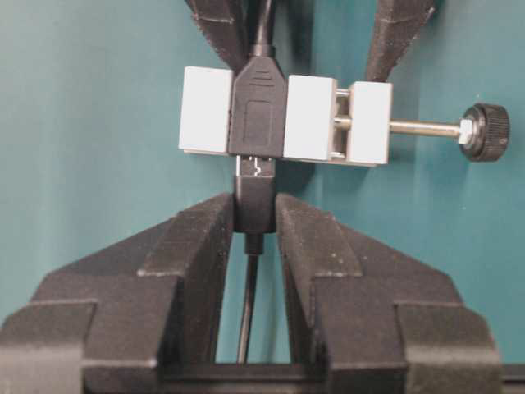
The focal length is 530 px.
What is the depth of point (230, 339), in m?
0.174
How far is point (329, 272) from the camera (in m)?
0.089
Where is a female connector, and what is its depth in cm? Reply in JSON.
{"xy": [283, 115], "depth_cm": 15.2}
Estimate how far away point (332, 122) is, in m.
0.153
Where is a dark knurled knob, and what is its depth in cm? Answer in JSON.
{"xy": [486, 132], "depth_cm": 14.6}
